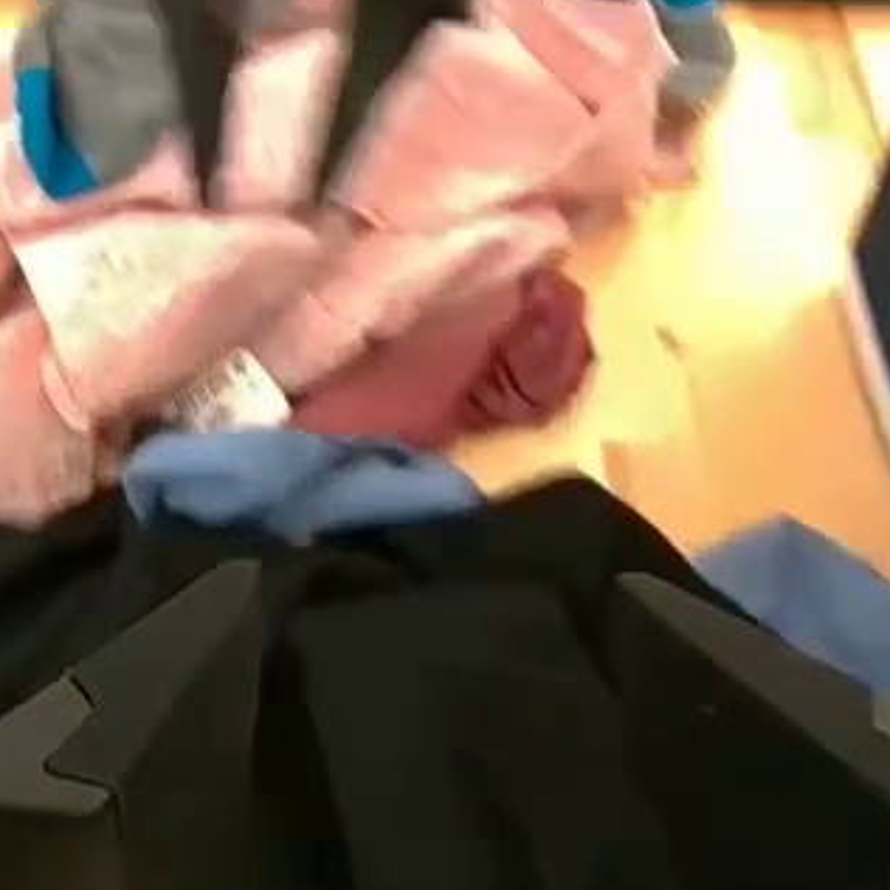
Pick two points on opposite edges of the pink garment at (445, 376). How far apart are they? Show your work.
Physical size ≈ 5.0 cm
Edges: (421, 325), (471, 432)
Size in pixels = √((471 - 421)² + (432 - 325)²) = 118 px
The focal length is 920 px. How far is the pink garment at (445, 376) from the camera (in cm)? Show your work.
Depth = focal length × physical size / size in pixels = 920 × 5.0 / 118 = 39.0 cm
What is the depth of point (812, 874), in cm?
6.9
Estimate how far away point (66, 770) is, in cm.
6.0
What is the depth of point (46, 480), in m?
0.346
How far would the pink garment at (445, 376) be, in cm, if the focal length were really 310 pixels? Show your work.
Depth = focal length × physical size / size in pixels = 310 × 5.0 / 118 = 13.1 cm
